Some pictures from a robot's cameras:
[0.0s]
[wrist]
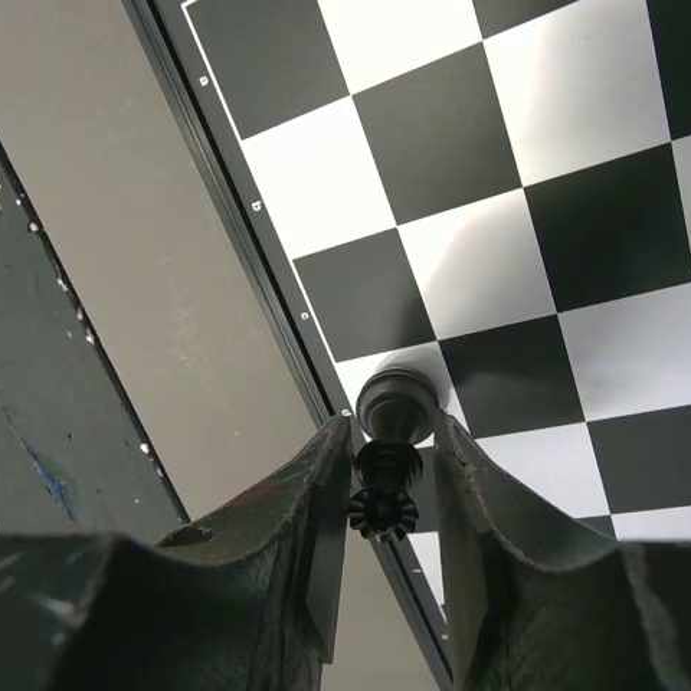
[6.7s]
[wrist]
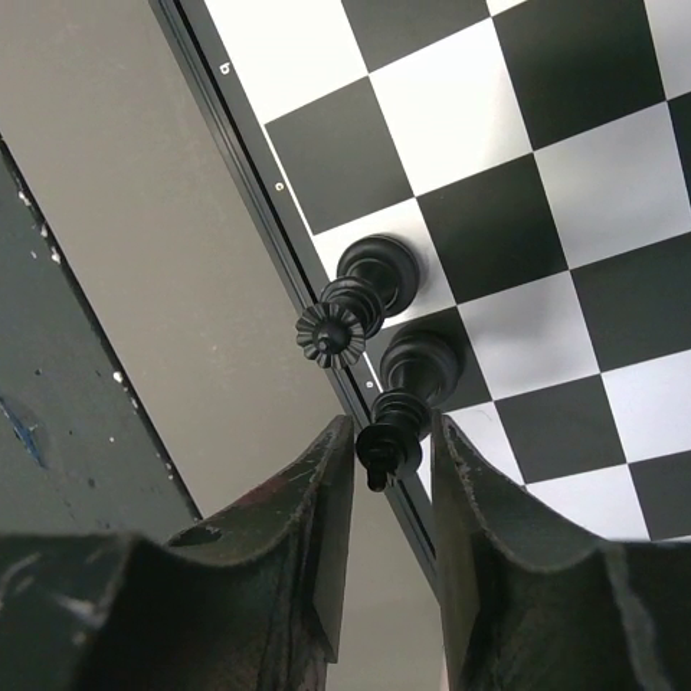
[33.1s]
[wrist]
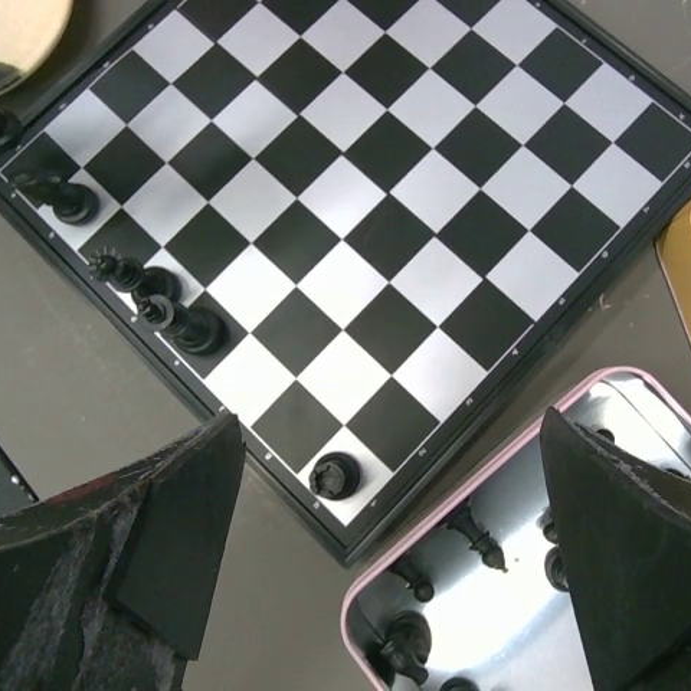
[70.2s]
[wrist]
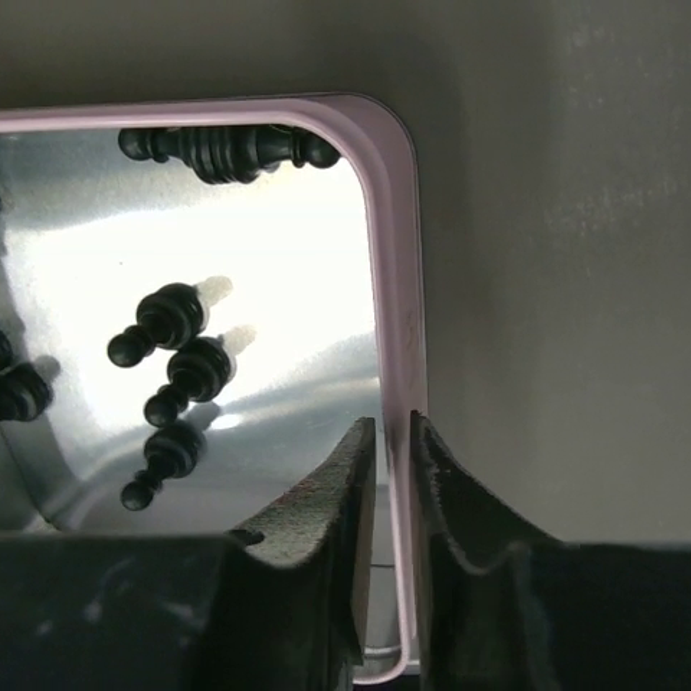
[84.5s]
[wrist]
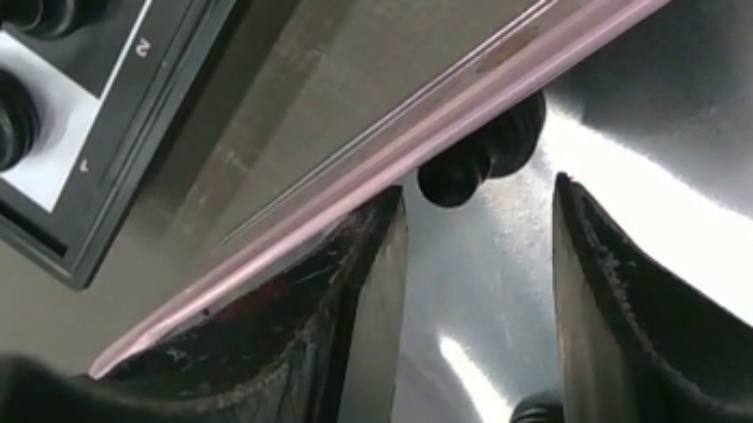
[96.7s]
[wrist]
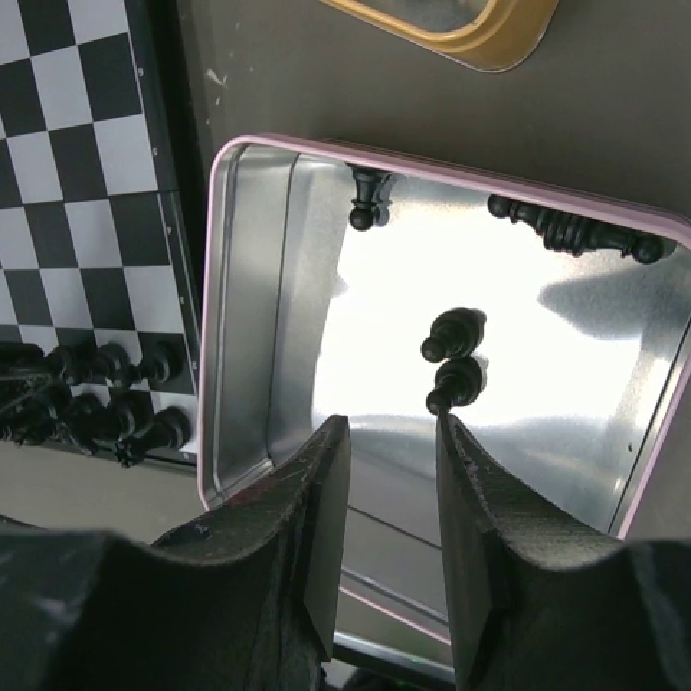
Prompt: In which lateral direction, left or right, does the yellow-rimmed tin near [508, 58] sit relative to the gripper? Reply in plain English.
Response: Right, I think.

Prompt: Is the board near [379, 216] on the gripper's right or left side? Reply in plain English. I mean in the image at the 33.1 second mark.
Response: Left.

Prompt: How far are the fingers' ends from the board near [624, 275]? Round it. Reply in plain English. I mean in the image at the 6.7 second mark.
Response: Around 8 centimetres to the board near [624, 275].

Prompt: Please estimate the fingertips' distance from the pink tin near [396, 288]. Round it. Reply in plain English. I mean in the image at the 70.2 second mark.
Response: About 4 centimetres.

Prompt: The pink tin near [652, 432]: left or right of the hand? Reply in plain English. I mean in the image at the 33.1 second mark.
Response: Right, as far as I can tell.

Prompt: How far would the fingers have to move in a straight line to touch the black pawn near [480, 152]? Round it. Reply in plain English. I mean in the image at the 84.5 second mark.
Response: The gap is 1 centimetre.

